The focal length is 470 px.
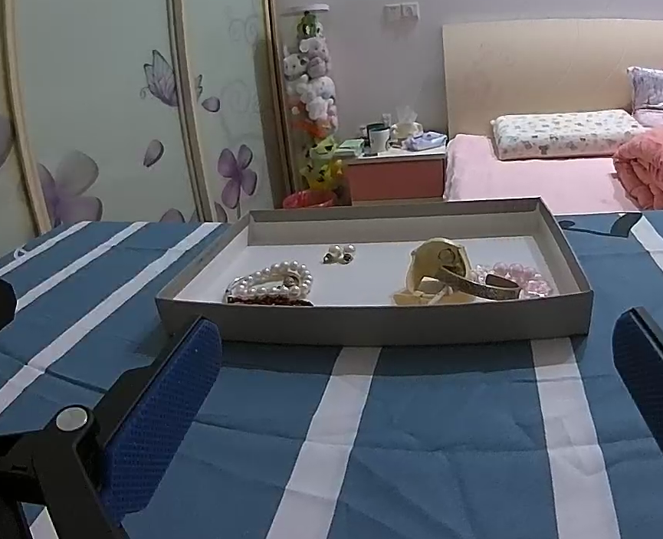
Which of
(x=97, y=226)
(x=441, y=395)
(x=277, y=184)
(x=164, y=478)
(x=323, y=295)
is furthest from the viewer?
(x=277, y=184)

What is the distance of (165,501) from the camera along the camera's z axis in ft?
0.72

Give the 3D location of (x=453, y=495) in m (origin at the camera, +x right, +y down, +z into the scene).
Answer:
(0.052, 0.110, 0.203)

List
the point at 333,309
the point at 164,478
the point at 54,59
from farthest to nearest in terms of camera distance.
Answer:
the point at 54,59 > the point at 333,309 > the point at 164,478

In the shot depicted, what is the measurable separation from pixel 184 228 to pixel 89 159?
796 millimetres

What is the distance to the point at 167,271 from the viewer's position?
1.619ft

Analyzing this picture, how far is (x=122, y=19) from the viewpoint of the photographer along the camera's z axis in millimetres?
1227

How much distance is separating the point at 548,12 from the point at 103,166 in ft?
6.53

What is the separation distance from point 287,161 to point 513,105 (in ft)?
3.91

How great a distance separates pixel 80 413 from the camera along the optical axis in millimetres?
76

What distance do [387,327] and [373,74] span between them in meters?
2.11

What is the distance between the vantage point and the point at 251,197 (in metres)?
2.12

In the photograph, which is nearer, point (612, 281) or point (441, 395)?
point (441, 395)

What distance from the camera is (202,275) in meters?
0.43

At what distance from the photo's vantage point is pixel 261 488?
0.23 metres

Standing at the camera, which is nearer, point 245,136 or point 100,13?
point 100,13

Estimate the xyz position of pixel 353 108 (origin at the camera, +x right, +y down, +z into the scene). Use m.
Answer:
(0.101, -0.801, 2.277)

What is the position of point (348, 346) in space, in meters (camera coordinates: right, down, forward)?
(0.011, 0.054, 0.331)

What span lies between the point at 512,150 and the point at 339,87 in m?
0.98

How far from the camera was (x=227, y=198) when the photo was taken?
1908 millimetres

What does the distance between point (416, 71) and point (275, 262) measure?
6.379 ft

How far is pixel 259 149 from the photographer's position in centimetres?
219.3
